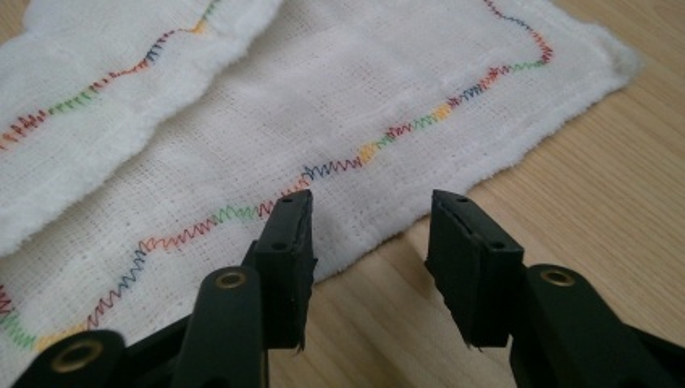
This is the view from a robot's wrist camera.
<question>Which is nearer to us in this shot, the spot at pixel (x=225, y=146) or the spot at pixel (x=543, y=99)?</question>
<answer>The spot at pixel (x=225, y=146).</answer>
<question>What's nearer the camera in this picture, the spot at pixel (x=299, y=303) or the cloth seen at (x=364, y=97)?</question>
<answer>The spot at pixel (x=299, y=303).</answer>
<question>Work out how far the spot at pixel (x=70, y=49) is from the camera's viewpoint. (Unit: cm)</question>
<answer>About 13.2 cm.</answer>
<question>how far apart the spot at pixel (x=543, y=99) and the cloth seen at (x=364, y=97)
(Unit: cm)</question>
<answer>About 7.6 cm.</answer>
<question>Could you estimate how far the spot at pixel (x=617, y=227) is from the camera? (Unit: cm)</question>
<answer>About 12.4 cm.</answer>
